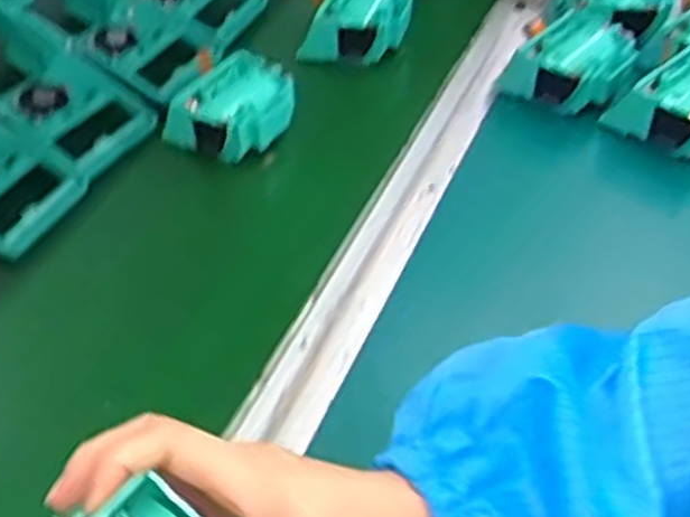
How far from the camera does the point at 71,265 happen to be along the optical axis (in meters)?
0.603

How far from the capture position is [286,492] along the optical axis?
0.297 metres

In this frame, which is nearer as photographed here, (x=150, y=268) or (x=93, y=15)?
(x=150, y=268)

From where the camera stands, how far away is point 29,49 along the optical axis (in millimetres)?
660

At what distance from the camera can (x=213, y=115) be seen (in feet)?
1.874

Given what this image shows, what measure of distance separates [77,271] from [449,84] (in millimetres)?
307

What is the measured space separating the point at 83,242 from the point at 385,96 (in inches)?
11.66

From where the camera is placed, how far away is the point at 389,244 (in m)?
0.534

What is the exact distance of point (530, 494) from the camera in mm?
327

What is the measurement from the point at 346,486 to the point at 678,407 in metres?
0.145

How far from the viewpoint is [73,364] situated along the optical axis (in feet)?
2.014

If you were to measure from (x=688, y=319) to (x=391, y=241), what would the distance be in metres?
0.203

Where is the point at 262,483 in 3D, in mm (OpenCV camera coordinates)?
(-28, 77, 295)

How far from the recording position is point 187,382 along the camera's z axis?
2.106 ft

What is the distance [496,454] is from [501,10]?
1.572 ft

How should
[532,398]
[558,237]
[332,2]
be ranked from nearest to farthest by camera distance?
[532,398] → [332,2] → [558,237]

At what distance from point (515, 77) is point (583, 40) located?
5.3cm

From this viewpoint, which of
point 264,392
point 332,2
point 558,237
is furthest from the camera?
point 558,237

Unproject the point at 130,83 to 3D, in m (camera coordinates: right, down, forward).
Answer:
(-0.159, -0.130, 0.633)

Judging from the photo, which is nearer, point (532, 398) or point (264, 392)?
point (532, 398)

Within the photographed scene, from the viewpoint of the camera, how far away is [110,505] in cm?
27.6

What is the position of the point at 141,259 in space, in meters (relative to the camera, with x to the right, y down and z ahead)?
(-0.146, 0.000, 0.615)

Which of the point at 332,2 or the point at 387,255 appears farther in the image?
the point at 332,2
